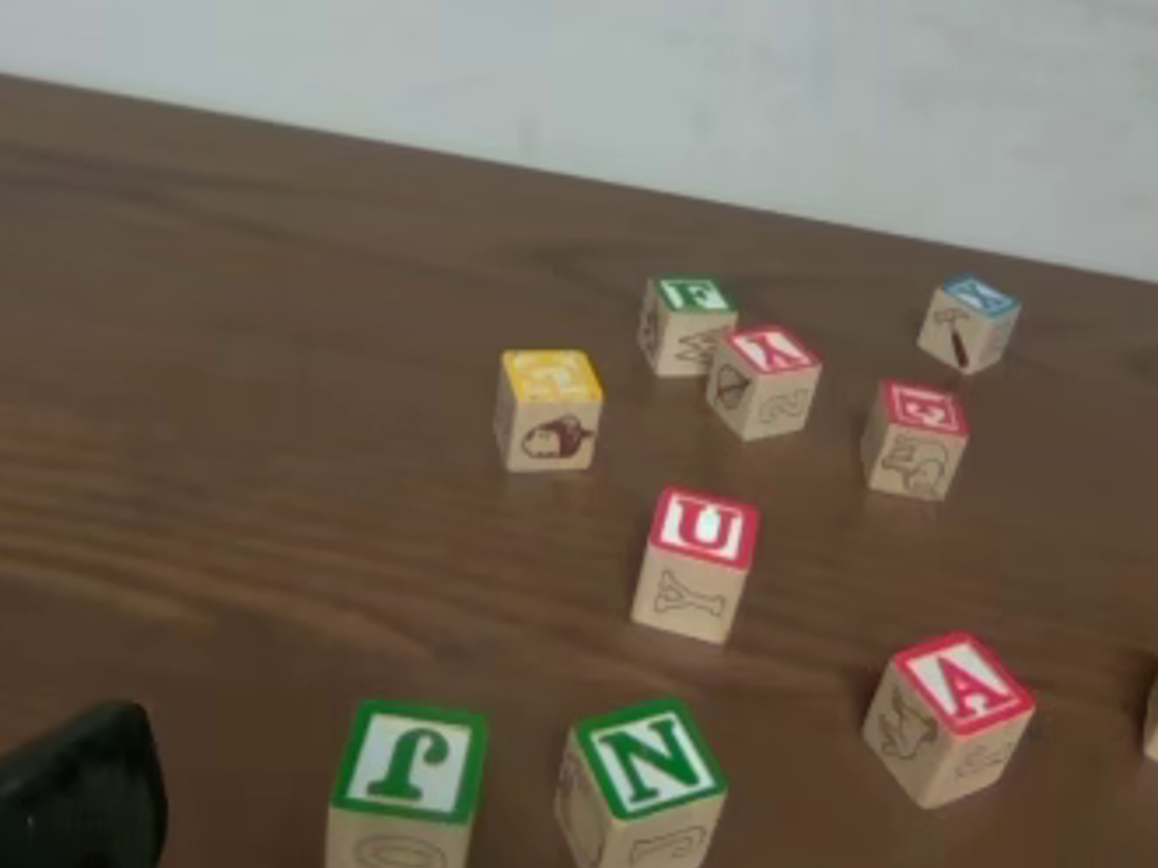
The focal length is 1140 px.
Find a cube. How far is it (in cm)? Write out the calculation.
Pixel: (638, 778)
Edge pixels: (558, 822), (718, 771)
Size in pixels = sqrt((718 - 558)^2 + (822 - 771)^2) = 168 px
Real size ≈ 4.1 cm
Distance = focal length * real size / size in pixels = 1140 * 4.1 / 168 = 27.8 cm
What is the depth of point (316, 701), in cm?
29.3
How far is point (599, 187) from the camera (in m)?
0.605
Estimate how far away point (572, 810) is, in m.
0.266
